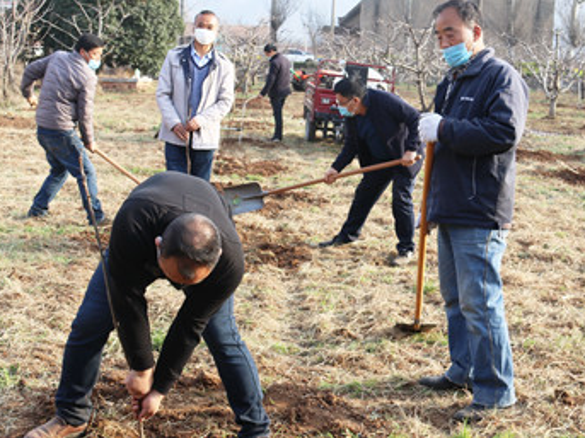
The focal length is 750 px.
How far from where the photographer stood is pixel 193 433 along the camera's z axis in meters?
3.38

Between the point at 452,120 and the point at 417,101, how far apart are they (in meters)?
22.1

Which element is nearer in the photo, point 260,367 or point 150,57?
point 260,367

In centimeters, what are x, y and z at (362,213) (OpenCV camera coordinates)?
(64, -5, 677)

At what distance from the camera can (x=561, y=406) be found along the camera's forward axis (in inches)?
147

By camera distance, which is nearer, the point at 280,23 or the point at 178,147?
the point at 178,147

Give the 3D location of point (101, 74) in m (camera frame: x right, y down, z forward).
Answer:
(-5.38, -4.08, 21.52)

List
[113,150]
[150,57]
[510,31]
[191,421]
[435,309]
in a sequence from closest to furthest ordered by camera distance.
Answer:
[191,421] → [435,309] → [113,150] → [150,57] → [510,31]

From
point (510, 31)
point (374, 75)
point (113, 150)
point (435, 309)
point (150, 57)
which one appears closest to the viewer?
point (435, 309)

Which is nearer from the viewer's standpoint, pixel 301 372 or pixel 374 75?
pixel 301 372

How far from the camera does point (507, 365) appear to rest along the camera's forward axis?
3592 millimetres

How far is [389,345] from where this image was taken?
4.52 metres

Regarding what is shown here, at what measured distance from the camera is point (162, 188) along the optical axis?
263 cm

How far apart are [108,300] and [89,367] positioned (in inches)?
15.7

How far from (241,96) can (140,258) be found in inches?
852

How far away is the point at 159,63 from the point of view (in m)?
21.5

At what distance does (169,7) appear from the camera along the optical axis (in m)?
21.5

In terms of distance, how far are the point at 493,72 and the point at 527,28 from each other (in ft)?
141

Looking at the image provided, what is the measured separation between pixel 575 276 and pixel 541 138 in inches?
419

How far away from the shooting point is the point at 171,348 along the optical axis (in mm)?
2721

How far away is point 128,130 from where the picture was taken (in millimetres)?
13917

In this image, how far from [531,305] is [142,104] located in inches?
579

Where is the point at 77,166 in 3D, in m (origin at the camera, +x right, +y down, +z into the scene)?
(-1.88, -0.46, 6.66)
